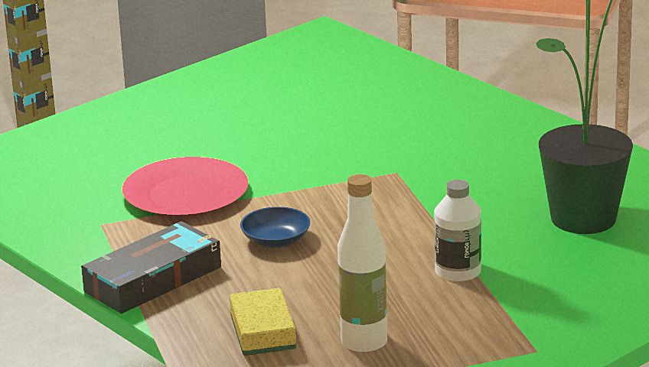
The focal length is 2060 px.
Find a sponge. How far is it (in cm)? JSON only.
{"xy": [262, 321], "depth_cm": 263.1}
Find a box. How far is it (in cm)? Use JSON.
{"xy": [151, 267], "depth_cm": 274.5}
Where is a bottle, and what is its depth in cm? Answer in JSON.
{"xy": [362, 272], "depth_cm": 256.5}
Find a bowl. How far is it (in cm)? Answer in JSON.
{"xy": [275, 226], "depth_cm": 291.3}
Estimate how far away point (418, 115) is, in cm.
323.2
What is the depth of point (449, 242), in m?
2.74
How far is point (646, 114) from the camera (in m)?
4.64
